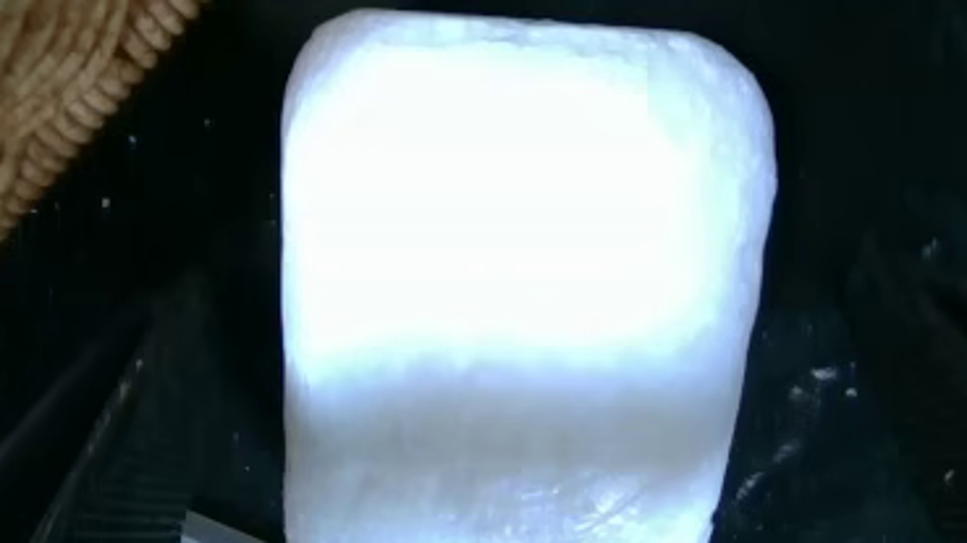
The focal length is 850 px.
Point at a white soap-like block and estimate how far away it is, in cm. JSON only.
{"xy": [528, 316], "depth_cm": 10.2}
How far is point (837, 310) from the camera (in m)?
0.12
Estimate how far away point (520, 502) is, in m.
0.11
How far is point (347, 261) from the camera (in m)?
0.10
